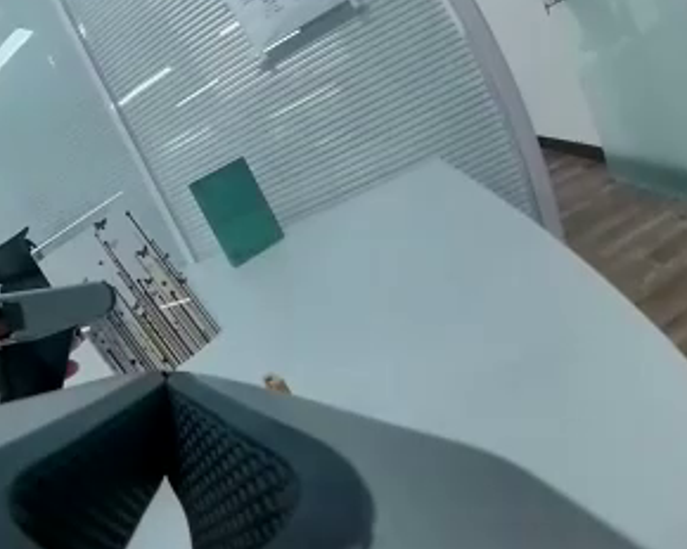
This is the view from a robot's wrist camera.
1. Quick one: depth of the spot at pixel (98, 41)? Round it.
85 cm.
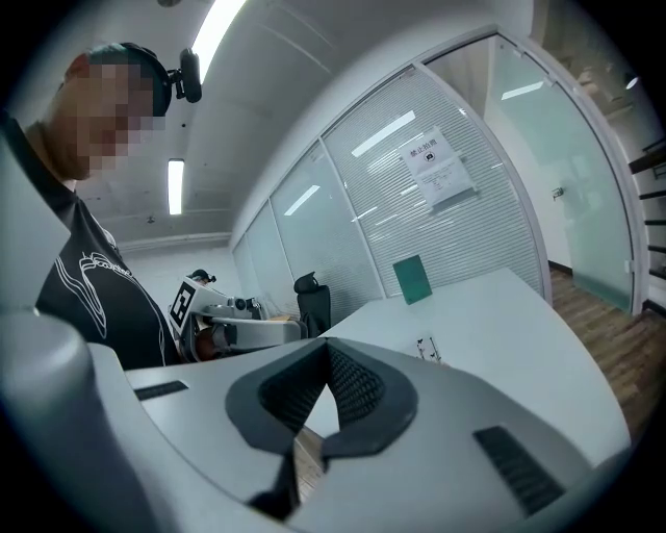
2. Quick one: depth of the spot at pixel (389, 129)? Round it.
94 cm.
